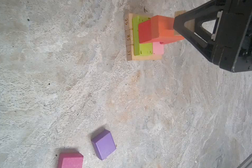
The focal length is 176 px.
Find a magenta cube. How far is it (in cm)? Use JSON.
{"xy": [69, 166], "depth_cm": 23.6}
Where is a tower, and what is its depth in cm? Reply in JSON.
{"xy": [150, 32], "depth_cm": 27.4}
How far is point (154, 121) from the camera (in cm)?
34.7
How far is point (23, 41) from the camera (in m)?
0.219
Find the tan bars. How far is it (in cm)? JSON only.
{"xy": [129, 36], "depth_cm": 30.5}
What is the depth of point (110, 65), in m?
0.289
